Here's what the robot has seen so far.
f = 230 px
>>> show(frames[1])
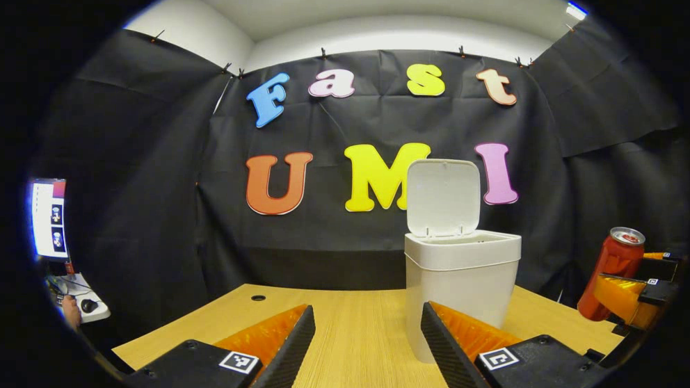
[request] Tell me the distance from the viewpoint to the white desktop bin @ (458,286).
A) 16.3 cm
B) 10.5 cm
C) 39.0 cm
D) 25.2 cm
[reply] D) 25.2 cm
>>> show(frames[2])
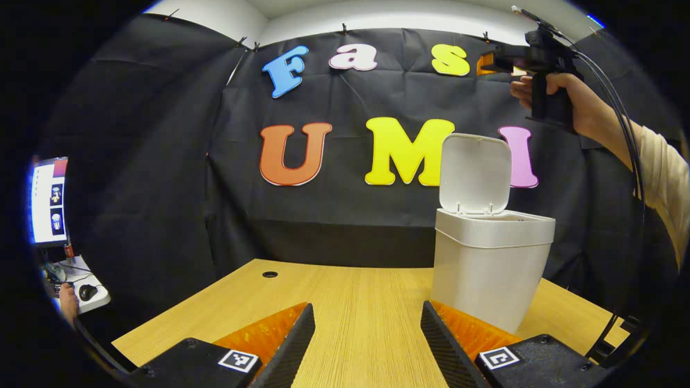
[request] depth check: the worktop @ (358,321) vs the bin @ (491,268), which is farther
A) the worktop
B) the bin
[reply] A) the worktop
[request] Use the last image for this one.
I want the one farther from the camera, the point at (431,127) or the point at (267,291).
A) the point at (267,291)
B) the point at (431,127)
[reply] B) the point at (431,127)
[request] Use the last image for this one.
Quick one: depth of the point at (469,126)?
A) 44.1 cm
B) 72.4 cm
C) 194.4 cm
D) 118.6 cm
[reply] B) 72.4 cm
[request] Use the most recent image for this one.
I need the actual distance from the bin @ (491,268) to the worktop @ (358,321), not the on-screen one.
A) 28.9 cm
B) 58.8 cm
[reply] A) 28.9 cm
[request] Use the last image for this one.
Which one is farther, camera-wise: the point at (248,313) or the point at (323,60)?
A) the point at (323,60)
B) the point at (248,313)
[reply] A) the point at (323,60)
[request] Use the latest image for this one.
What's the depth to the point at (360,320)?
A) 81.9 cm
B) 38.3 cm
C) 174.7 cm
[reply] B) 38.3 cm
